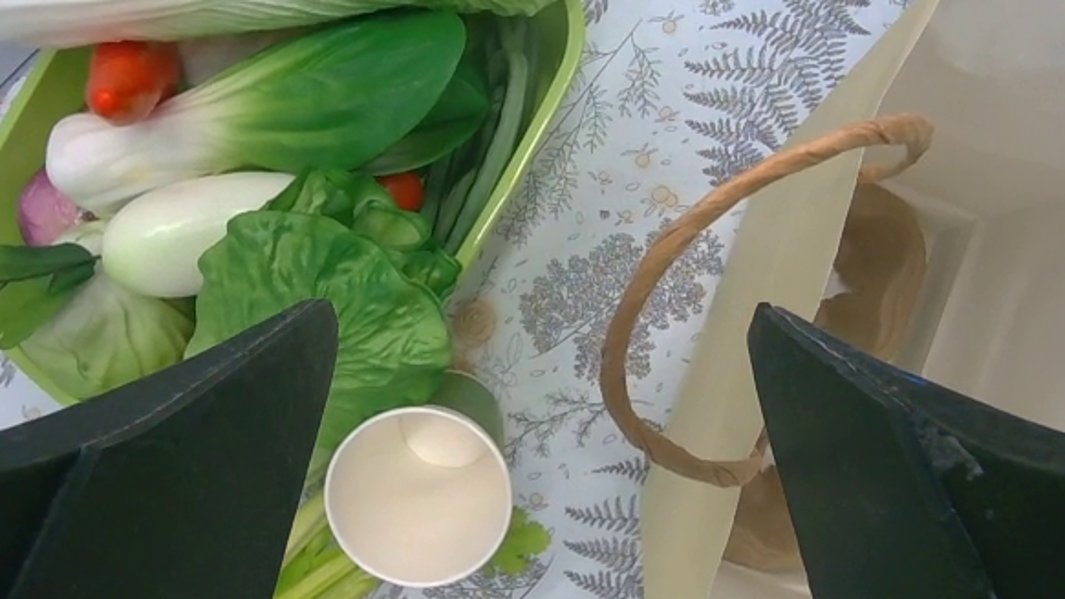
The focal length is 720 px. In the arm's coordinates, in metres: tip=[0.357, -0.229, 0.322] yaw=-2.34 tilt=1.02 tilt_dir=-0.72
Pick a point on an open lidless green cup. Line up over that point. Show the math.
Open lidless green cup: pixel (419, 491)
Going straight down, the gripper lands at: (591, 331)
Gap right in the image ~ -0.093 m
Gap up in the image ~ -0.089 m
Image right, in the arm's axes = (cos(yaw), sin(yaw)) = (cos(-2.34), sin(-2.34)) = (-0.696, -0.718)
Image up, in the arm's axes = (-sin(yaw), cos(yaw)) = (0.718, -0.696)
Move = gap right * image right + gap up * image up = -0.093 * (-0.696, -0.718) + (-0.089) * (0.718, -0.696) = (0.001, 0.129) m
Goal = tip + move = (0.357, -0.229) + (0.001, 0.129) = (0.358, -0.100) m
Distance to move = sqrt(0.001**2 + 0.129**2) = 0.129 m
Already lined up (within 0.02 m)? 0.129 >= 0.02, so no
